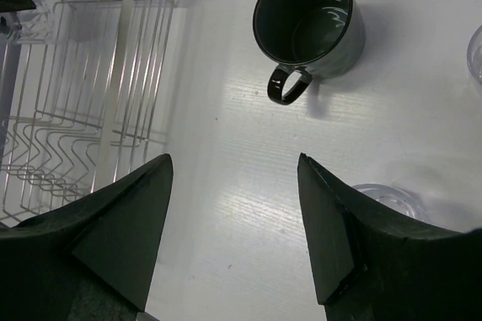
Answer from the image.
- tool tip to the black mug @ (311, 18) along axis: 24 cm
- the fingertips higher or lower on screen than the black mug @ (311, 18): lower
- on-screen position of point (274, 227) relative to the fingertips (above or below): below
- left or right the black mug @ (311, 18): right
